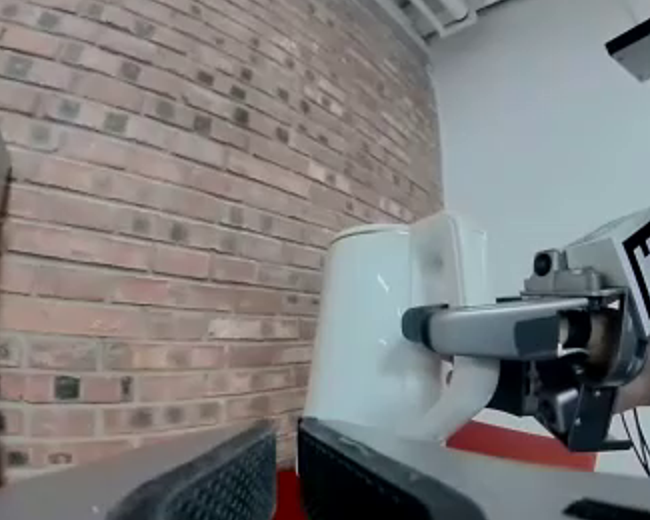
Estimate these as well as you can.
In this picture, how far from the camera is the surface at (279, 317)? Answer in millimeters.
672 millimeters
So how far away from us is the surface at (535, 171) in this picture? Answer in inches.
44.1 inches
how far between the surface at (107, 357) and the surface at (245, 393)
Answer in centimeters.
29.4 centimeters
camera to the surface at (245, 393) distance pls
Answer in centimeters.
59.3 centimeters
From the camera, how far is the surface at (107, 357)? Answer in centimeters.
40.8 centimeters
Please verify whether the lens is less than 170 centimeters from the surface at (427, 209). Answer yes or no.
yes
